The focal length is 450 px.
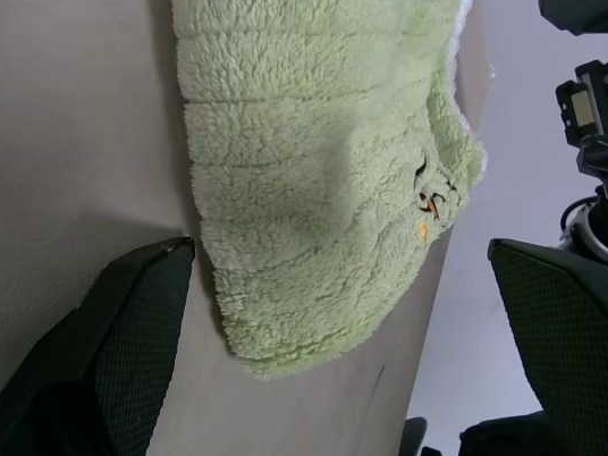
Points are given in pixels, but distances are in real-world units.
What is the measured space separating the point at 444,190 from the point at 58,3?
15.3 centimetres

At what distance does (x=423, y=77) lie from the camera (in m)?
0.178

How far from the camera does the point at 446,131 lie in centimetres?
20.1

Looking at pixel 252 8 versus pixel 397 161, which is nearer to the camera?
pixel 252 8

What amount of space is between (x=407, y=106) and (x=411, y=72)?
0.012m

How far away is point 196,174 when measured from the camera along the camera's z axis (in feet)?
0.320

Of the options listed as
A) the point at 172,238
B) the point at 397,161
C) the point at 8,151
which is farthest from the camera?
the point at 397,161

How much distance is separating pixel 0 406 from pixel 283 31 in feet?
0.250

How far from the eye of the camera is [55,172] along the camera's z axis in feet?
0.249

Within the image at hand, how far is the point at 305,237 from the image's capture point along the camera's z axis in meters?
0.109

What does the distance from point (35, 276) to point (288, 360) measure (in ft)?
0.212

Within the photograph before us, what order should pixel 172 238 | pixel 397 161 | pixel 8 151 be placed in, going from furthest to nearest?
pixel 397 161 > pixel 172 238 > pixel 8 151

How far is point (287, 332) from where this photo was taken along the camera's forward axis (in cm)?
11.4

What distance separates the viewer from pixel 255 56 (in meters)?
0.085

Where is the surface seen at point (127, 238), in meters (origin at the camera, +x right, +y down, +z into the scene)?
(-0.036, 0.002, 0.090)

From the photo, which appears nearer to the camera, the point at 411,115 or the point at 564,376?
the point at 564,376

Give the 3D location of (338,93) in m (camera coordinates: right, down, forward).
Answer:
(0.008, -0.031, 0.102)

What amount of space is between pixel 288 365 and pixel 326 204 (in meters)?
0.044

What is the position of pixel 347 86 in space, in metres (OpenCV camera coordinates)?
(0.010, -0.033, 0.103)

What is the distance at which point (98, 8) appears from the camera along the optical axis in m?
0.080

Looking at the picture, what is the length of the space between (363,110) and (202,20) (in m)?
0.048

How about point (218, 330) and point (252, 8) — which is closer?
point (252, 8)

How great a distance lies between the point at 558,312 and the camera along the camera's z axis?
77 millimetres
